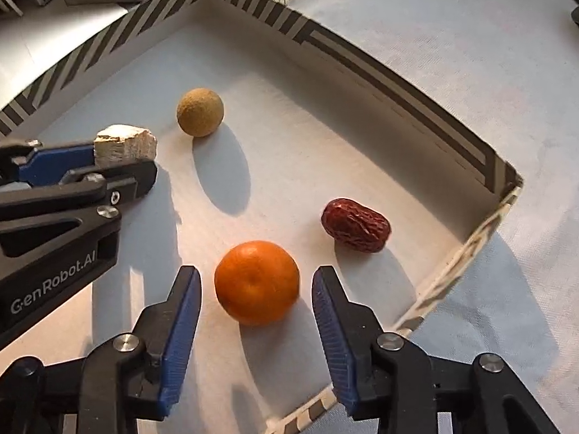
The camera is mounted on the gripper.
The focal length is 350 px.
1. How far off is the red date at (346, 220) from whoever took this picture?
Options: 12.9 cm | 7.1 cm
12.9 cm
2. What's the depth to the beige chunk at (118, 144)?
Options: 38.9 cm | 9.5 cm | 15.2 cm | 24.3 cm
15.2 cm
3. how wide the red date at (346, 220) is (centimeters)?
1.7 cm
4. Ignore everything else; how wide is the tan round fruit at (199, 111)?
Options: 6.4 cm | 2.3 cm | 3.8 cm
2.3 cm
